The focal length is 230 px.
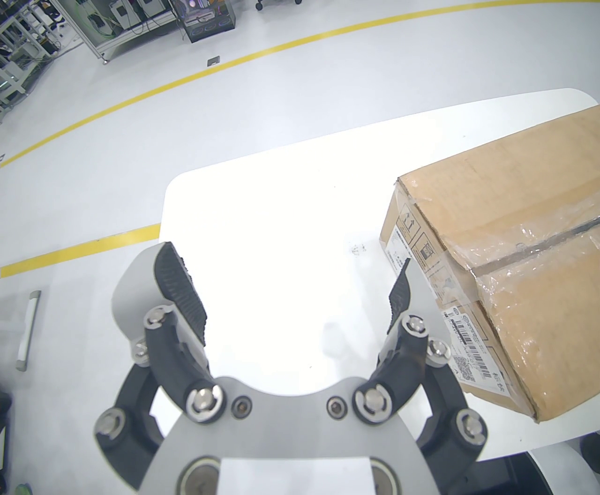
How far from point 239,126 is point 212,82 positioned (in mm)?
635

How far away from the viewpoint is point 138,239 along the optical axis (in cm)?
127.5

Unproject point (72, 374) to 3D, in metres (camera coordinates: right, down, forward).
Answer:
(-1.116, 0.631, 1.043)

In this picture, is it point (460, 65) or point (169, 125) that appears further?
point (169, 125)

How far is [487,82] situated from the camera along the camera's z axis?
4.006 ft

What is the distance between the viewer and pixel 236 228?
1.496ft

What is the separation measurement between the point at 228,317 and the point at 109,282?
47.74 inches

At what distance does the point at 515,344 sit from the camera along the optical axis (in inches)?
6.38

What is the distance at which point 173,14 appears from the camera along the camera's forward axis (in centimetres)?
208.4

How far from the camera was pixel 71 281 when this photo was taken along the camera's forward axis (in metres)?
1.259

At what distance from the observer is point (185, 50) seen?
2005mm

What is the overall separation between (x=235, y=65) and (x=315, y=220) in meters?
2.007

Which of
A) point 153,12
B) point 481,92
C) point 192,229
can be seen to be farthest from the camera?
point 153,12

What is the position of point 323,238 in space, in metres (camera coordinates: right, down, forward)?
(0.056, -0.021, 0.410)

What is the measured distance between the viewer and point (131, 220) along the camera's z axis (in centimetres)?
134.6

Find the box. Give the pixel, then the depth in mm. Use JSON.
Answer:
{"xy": [506, 263], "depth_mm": 183}

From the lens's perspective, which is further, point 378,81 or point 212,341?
point 378,81

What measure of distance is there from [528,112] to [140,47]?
136.43 inches
